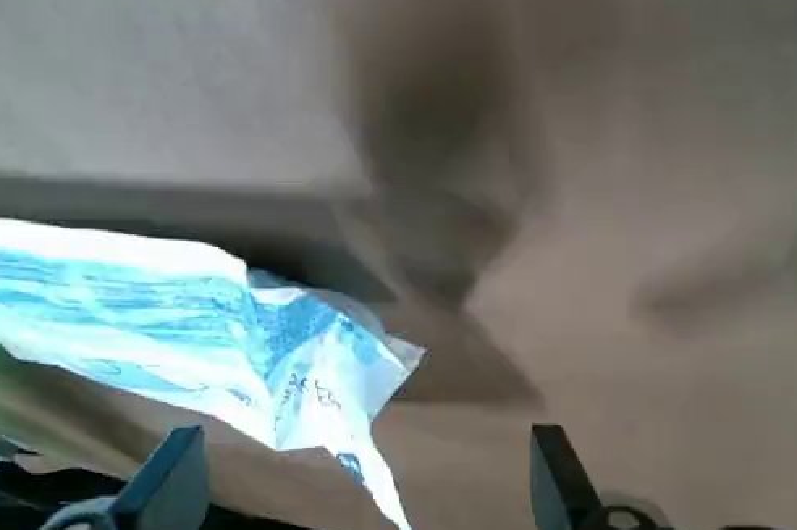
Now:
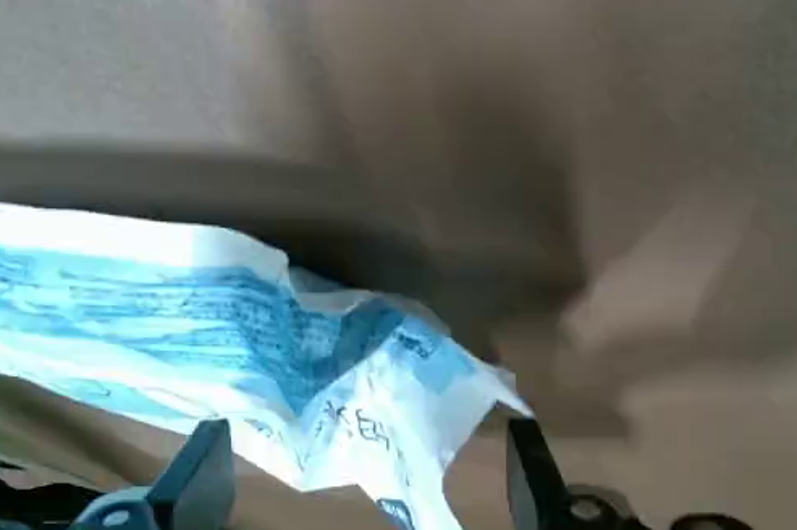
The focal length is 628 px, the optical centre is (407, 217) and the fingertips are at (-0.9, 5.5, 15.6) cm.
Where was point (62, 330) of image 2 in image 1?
[84, 320]
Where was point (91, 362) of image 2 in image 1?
[106, 346]
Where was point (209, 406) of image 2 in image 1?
[197, 378]
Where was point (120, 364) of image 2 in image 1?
[129, 346]
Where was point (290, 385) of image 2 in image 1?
[255, 359]
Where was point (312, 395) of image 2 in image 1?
[272, 367]
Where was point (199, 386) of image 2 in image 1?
[189, 362]
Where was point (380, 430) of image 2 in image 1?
[334, 397]
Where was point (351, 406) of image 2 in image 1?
[311, 377]
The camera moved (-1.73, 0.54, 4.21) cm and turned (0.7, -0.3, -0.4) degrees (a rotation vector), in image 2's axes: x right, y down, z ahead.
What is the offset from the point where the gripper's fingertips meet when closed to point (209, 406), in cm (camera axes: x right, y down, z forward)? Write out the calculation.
Same point in image 1: (197, 378)
Lens distortion: small
Without the rotation = (197, 378) rotated by (-0.7, 0.3, 0.4) degrees = (199, 384)
Parallax in y = 384 - 406 = -22 px
Pixels from centre = 384 - 217 = 167 px
Depth = (focal length * move down - pixels from centre * move ahead) / parallax = (628 * 0.54 - 167 * 4.21) / (-22) = (339.12 - 703.07) / (-22) = -363.95 / (-22) = 16.5 cm
Right of the camera = (x - centre x) * depth / focal length = (209 - 407) * 16.5 / 628 = -5.2 cm
Down from the camera = (y - centre y) * depth / focal length = (406 - 217) * 16.5 / 628 = 5.0 cm
From the fingertips = (right, down, depth) - fingertips = (-5.2, 5.0, 16.5) - (-0.9, 5.5, 15.6) = (-4.3, -0.5, 0.9) cm
If I closed now, would that point be between the fingertips? maybe
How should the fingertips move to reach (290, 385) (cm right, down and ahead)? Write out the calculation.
Same point in image 1: (255, 359)
Lens distortion: small
Without the rotation = (255, 359) rotated by (-0.7, 0.3, 0.4) degrees = (257, 366)
Parallax in x = 257 - 290 = -33 px
Pixels from centre = 257 - 407 = -150 px
Depth = (focal length * move right - pixels from centre * move ahead) / parallax = (628 * (-1.73) - (-150) * 4.21) / (-33) = (-1086.44 - (-631.5)) / (-33) = -454.94 / (-33) = 13.8 cm
Right of the camera = (x - centre x) * depth / focal length = (290 - 407) * 13.8 / 628 = -2.6 cm
Down from the camera = (y - centre y) * depth / focal length = (385 - 217) * 13.8 / 628 = 3.7 cm
From the fingertips = (right, down, depth) - fingertips = (-2.6, 3.7, 13.8) - (-0.9, 5.5, 15.6) = (-1.7, -1.8, -1.8) cm
If I closed now, would that point be between the fingertips? no
